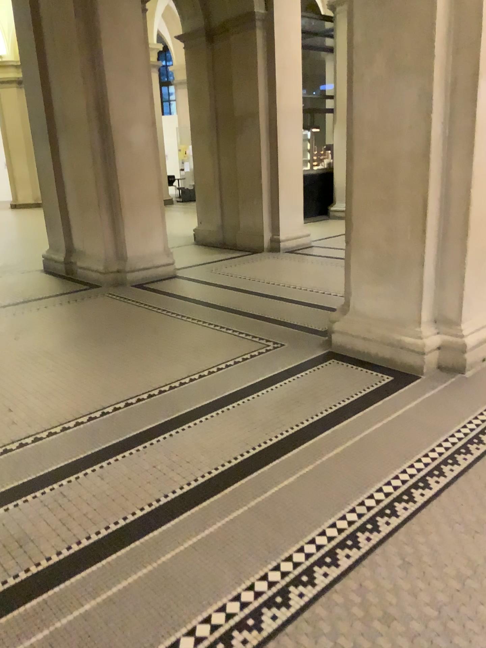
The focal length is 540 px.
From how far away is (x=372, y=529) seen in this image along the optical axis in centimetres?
204

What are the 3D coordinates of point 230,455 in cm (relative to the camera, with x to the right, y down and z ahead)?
(-6, 67, 258)

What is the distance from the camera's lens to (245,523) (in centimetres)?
209

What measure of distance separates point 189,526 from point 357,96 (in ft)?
8.85

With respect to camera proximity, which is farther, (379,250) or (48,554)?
(379,250)

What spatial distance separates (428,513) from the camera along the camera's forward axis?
211cm

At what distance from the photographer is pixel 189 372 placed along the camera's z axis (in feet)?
11.8

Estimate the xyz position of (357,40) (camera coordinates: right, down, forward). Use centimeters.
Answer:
(71, -170, 329)

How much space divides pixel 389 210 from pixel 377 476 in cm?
177

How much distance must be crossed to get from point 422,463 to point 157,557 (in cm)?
125

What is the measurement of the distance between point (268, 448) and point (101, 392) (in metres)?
1.28

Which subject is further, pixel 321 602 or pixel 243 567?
pixel 243 567

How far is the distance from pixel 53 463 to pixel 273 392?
4.31 ft

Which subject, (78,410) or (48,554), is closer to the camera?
(48,554)

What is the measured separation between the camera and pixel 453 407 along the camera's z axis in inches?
116

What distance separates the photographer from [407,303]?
3.47 metres

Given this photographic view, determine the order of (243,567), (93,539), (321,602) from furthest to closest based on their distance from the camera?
1. (93,539)
2. (243,567)
3. (321,602)

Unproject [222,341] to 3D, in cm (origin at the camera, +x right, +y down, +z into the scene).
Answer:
(-15, 19, 414)

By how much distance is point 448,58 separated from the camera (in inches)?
119

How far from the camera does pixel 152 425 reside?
2.91 metres

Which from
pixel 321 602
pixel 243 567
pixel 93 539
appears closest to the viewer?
pixel 321 602

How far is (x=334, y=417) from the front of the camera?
290 centimetres

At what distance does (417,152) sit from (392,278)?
80cm
